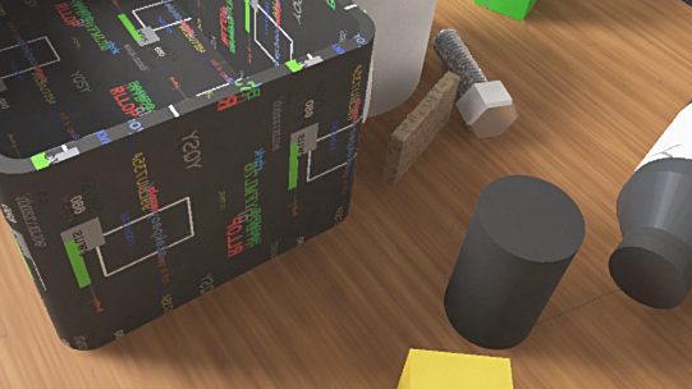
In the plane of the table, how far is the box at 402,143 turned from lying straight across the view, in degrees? 56 deg.
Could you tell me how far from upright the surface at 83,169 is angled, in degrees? 0 deg.
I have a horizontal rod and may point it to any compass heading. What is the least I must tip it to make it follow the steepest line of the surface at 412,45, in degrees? 90 deg.
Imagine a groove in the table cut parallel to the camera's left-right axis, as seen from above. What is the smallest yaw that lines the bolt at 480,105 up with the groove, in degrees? 74 deg.
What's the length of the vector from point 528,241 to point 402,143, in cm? 9 cm.
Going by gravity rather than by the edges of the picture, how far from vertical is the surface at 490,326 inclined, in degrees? 0 deg.
